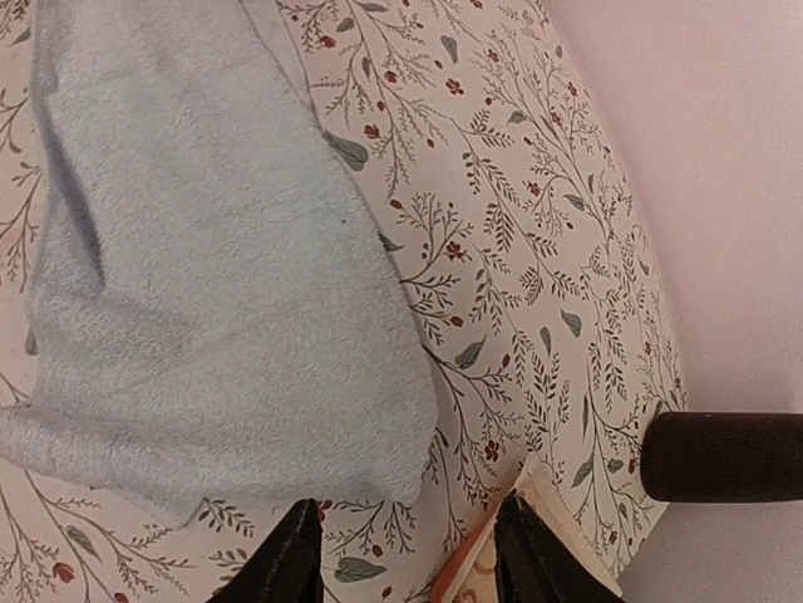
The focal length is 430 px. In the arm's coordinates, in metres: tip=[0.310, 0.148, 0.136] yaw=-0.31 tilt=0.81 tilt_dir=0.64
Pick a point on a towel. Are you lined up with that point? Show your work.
Towel: at (230, 346)
Going straight down, the gripper lands at: (274, 446)
Gap right in the picture ≈ -0.023 m
Gap up in the picture ≈ 0.052 m
Picture right, in the arm's axes = (cos(yaw), sin(yaw)) = (cos(-0.31), sin(-0.31)) = (0.952, -0.305)
Picture up, in the arm's axes = (-sin(yaw), cos(yaw)) = (0.305, 0.952)
Move = gap right × picture right + gap up × picture up = -0.023 × (0.952, -0.305) + 0.052 × (0.305, 0.952) = (-0.006, 0.057) m
New position = tip + move = (0.310, 0.148) + (-0.006, 0.057) = (0.304, 0.205) m
Length of the move = √((-0.006)² + 0.057²) = 0.057 m
Lined up (within 0.02 m)? 0.057 ≥ 0.02, so no
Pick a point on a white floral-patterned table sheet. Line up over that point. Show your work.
White floral-patterned table sheet: at (456, 109)
Going straight down, the gripper lands at: (274, 446)
Gap right in the picture ≈ 0.129 m
Gap up in the picture ≈ 0.237 m
Picture right, in the arm's axes = (cos(yaw), sin(yaw)) = (cos(-0.31), sin(-0.31)) = (0.952, -0.305)
Picture up, in the arm's axes = (-sin(yaw), cos(yaw)) = (0.305, 0.952)
Move = gap right × picture right + gap up × picture up = 0.129 × (0.952, -0.305) + 0.237 × (0.305, 0.952) = (0.195, 0.186) m
New position = tip + move = (0.310, 0.148) + (0.195, 0.186) = (0.505, 0.334) m
Length of the move = √(0.195² + 0.186²) = 0.269 m
Lined up before moving (within 0.02 m)? 0.269 ≥ 0.02, so no
